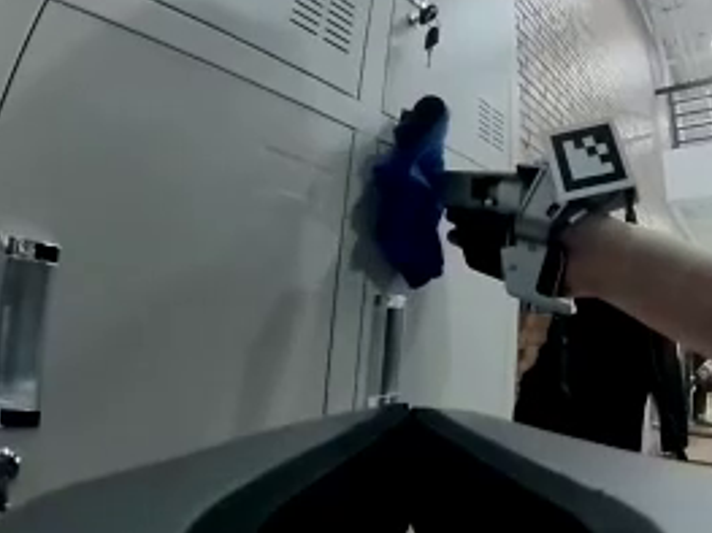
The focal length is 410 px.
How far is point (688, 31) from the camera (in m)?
4.579
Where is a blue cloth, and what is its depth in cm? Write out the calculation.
Location: (412, 174)
Opposite edges: (406, 282), (413, 109)
Size in pixels = sqrt((413 - 406)^2 + (282 - 109)^2) = 173 px
Actual size ≈ 16.7 cm
Distance from the camera = focal length * actual size / size in pixels = 410 * 16.7 / 173 = 39.6 cm
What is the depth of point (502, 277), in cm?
37.8
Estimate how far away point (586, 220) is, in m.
0.321
